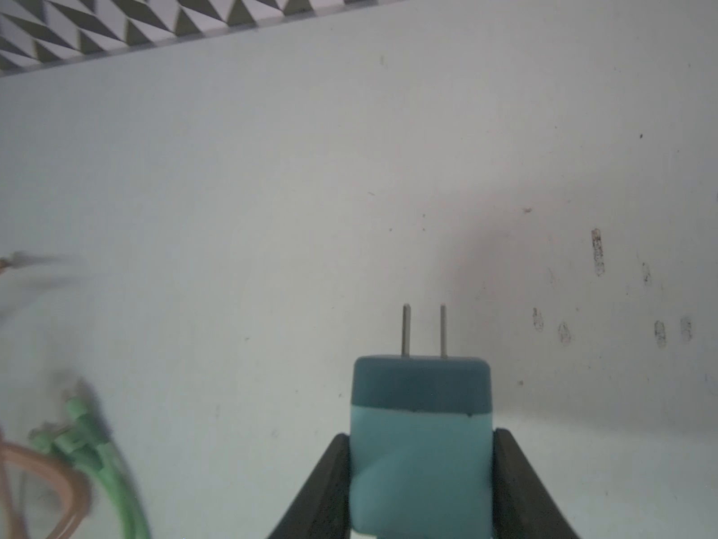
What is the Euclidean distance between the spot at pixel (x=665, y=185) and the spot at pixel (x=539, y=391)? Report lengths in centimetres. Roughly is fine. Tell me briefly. About 11 centimetres.
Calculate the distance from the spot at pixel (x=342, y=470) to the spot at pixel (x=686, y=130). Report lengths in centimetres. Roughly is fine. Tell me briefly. Best guess: 21 centimetres.
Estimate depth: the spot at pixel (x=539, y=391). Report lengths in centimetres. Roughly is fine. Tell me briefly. About 12 centimetres.
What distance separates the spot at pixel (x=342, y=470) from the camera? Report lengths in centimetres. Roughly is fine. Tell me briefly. Close to 8 centimetres.
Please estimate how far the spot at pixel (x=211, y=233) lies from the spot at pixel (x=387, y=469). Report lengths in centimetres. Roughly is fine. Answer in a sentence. I'd say 18 centimetres.
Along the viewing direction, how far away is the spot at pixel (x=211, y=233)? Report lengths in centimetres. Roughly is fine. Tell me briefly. Depth: 21 centimetres.
